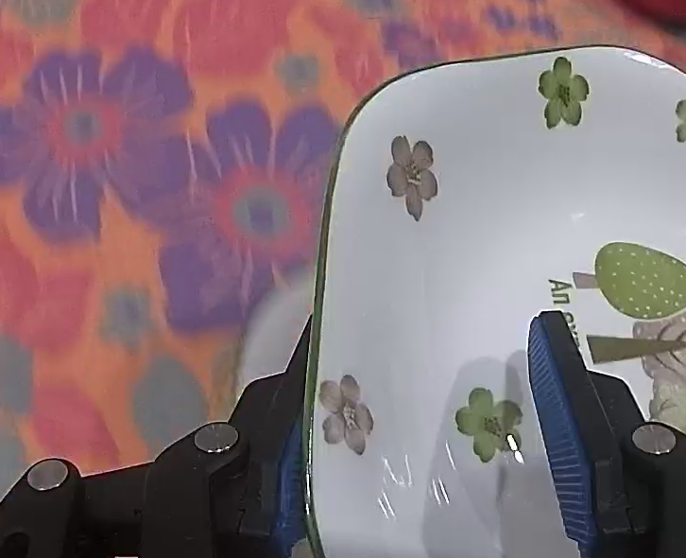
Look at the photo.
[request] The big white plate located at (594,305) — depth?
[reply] approximately 146 mm
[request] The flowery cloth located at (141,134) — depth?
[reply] approximately 255 mm
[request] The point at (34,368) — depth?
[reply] approximately 203 mm
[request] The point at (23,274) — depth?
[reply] approximately 216 mm
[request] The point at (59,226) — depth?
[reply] approximately 229 mm
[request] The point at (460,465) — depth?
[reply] approximately 120 mm
